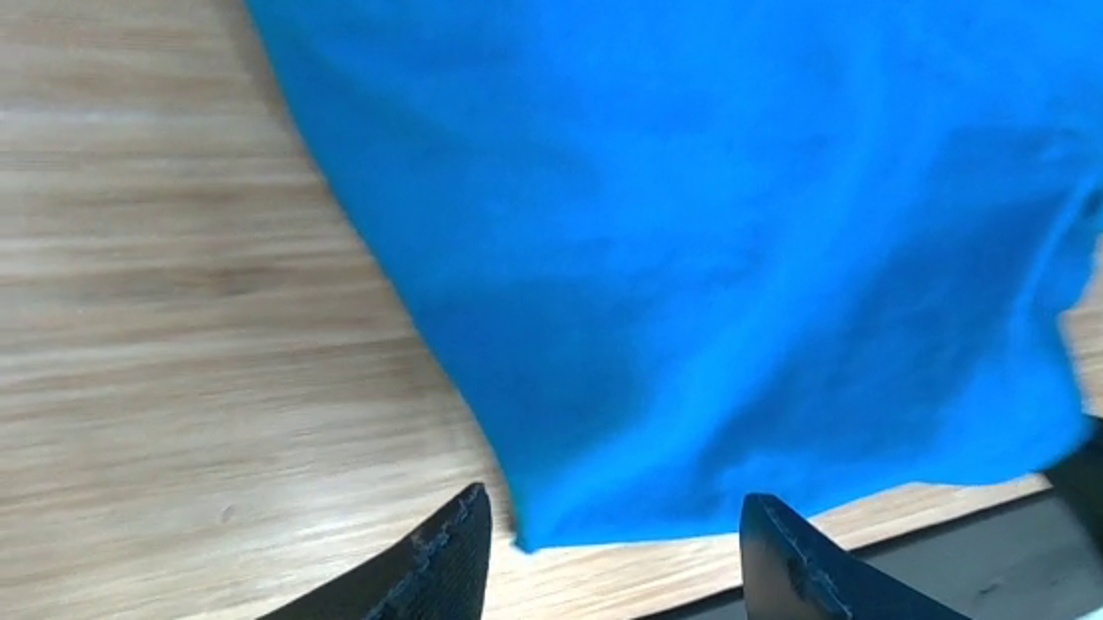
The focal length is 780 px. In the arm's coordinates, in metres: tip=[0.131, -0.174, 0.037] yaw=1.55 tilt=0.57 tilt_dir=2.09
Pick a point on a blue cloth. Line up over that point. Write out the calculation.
Blue cloth: pixel (736, 211)
Going straight down, the gripper lands at: (578, 454)
Offset right in the picture ~ 0.037 m
Offset up in the picture ~ 0.046 m
Picture right, in the arm's axes = (cos(yaw), sin(yaw)) = (cos(1.55), sin(1.55)) = (0.021, 1.000)
Picture up, in the arm's axes = (-sin(yaw), cos(yaw)) = (-1.000, 0.021)
Move = offset right * picture right + offset up * picture up = 0.037 * (0.021, 1.000) + 0.046 * (-1.000, 0.021) = (-0.045, 0.038) m
Goal = tip + move = (0.131, -0.174) + (-0.045, 0.038) = (0.086, -0.136) m
Length of the move = sqrt((-0.045)**2 + 0.038**2) = 0.059 m
Already lined up (within 0.02 m)? 0.059 >= 0.02, so no
